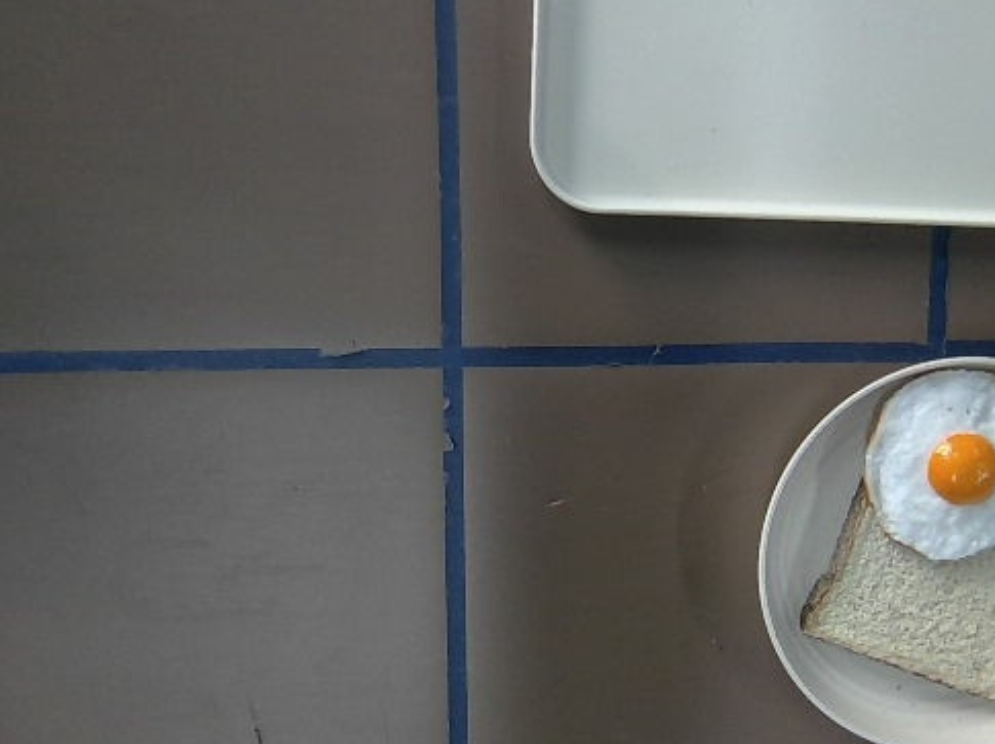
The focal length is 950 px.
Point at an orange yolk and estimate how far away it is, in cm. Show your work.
Location: (965, 468)
Opposite edges: (964, 433), (964, 505)
Apparent size = 505 - 433 = 72 px
Real size ~ 3.4 cm
Depth = focal length * real size / apparent size = 950 * 3.4 / 72 = 44.9 cm
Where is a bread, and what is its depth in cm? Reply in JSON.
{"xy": [946, 622], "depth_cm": 47.2}
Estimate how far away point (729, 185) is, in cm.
45.6
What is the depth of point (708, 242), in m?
0.46
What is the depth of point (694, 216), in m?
0.46
